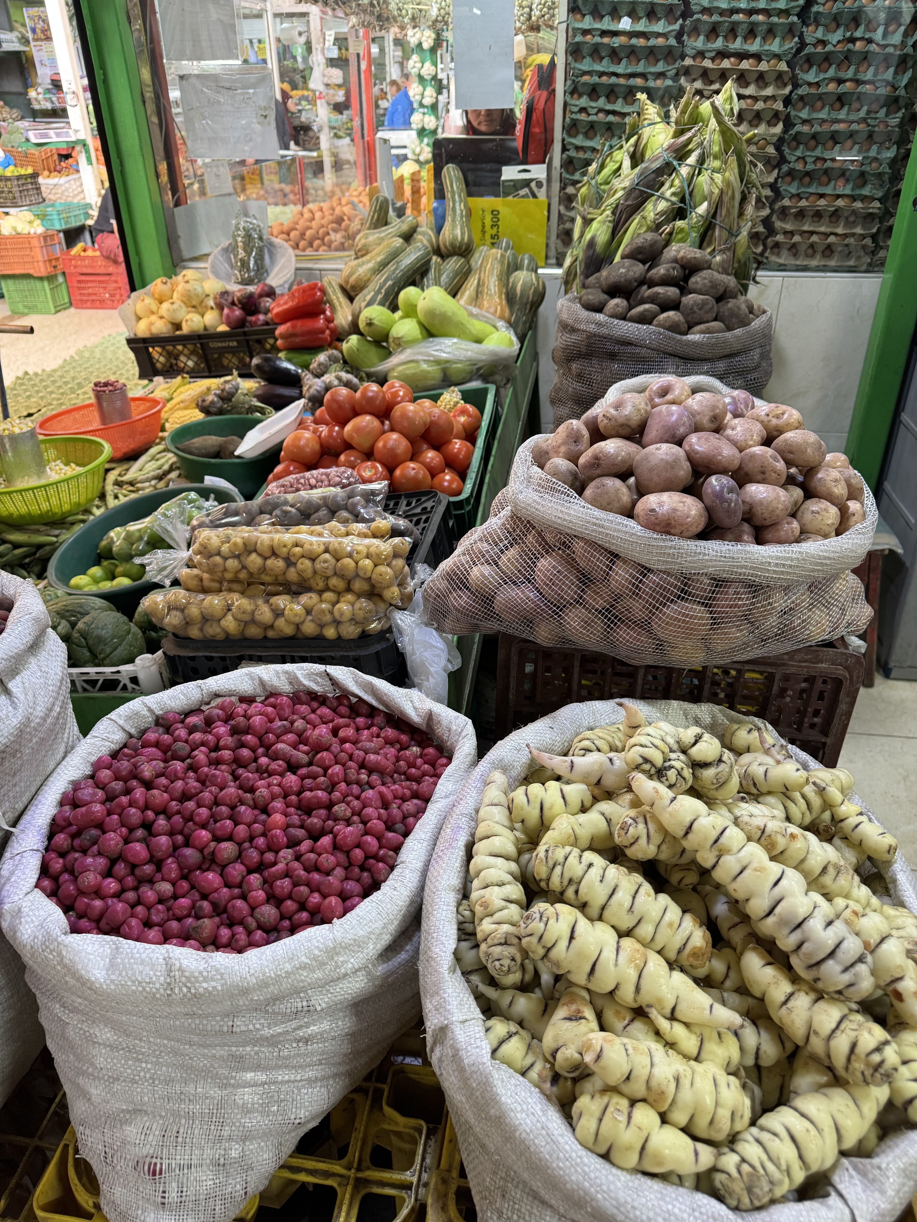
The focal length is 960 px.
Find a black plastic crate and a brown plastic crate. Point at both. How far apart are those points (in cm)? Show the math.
Black plastic crate: at (283, 654), depth ≈ 127.3 cm
Brown plastic crate: at (741, 688), depth ≈ 117.0 cm
Difference in the image plane ≈ 58.0 cm
Depth difference = 127.3 − 117.0 = 10.3 cm
Distance = √(difference in the image plane² + depth difference²) = √(58.0² + 10.3²) = 58.9 cm
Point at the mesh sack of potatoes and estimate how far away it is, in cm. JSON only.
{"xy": [641, 579], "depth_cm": 106.2}
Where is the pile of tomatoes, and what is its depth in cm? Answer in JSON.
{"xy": [385, 440], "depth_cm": 167.3}
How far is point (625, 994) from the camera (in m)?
0.798
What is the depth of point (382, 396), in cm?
175.5
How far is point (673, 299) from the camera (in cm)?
179.7
